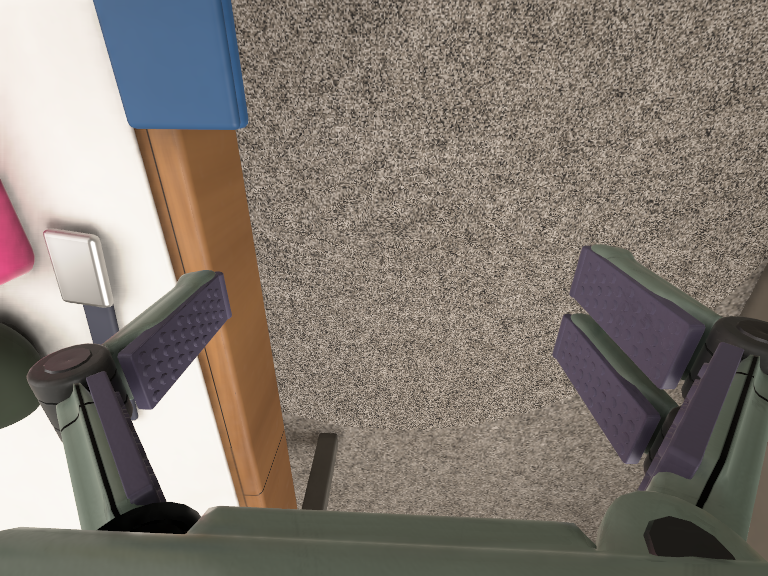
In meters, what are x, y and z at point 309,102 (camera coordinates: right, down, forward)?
(-0.203, -0.506, 0.991)

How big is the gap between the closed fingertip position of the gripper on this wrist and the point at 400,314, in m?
1.162

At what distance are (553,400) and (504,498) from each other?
0.636 m

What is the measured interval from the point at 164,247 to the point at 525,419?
1.488 m

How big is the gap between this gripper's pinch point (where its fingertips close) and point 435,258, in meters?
1.073

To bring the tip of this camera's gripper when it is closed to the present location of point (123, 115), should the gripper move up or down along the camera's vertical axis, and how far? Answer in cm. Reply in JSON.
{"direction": "up", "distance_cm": 16.8}

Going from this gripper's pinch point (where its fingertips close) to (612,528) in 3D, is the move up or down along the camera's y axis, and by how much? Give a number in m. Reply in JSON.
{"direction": "down", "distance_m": 0.022}

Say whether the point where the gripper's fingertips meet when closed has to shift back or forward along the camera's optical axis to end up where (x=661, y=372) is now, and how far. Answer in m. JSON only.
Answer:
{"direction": "back", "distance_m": 0.047}

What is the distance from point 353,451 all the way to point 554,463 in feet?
2.931

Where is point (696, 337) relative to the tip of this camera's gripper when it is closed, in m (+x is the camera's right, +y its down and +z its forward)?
(0.063, 0.007, -0.053)

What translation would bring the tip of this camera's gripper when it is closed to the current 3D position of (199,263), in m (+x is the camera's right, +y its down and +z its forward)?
(-0.220, -0.032, 0.296)

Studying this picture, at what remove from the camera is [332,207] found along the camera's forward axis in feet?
3.677

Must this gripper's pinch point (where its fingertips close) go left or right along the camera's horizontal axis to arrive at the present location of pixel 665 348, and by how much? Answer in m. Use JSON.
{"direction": "right", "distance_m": 0.059}

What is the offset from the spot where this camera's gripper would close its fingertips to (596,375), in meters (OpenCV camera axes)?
(0.060, 0.023, -0.021)

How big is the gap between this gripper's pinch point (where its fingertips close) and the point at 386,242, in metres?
1.047

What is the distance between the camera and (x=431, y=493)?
1.736 metres

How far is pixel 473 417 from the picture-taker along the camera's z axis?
150.1 centimetres

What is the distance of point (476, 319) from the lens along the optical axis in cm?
128.6

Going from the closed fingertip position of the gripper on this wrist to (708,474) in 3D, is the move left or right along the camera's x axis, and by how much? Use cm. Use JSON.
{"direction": "right", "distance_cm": 3.8}

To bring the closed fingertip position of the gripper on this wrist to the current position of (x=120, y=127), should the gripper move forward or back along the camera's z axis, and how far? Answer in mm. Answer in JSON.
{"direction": "forward", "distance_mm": 221}
